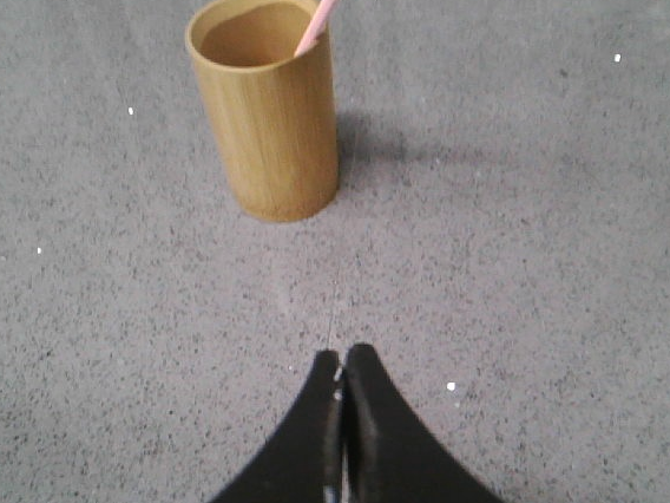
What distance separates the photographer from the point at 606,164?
41.6cm

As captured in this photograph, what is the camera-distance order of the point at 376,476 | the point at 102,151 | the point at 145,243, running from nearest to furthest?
the point at 376,476 < the point at 145,243 < the point at 102,151

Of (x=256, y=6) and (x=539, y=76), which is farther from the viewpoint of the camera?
(x=539, y=76)

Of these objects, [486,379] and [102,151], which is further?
[102,151]

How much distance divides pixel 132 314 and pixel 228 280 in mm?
62

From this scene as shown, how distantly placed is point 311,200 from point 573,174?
190mm

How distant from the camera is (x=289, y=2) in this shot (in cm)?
34.1

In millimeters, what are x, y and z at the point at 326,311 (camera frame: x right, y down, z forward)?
(-5, 37, 360)

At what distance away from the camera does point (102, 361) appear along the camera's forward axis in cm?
35.1

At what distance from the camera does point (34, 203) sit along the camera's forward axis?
432 millimetres

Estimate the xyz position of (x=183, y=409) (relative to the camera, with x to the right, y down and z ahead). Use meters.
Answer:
(-0.085, 0.088, 0.329)

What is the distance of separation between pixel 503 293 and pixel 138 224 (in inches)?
9.96

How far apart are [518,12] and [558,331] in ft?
1.123

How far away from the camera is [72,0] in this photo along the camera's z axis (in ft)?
1.980

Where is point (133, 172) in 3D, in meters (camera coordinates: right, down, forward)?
(-0.153, -0.060, 0.445)

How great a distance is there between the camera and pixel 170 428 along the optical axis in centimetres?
32.3

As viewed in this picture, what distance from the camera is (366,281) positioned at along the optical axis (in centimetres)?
37.0

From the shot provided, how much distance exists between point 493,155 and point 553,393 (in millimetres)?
187

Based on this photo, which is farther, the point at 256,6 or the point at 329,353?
the point at 256,6

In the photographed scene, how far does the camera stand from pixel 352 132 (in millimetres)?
456

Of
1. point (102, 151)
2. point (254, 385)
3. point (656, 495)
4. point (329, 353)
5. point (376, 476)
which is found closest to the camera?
point (376, 476)

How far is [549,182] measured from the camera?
16.13 inches

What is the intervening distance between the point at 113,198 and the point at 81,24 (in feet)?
0.824
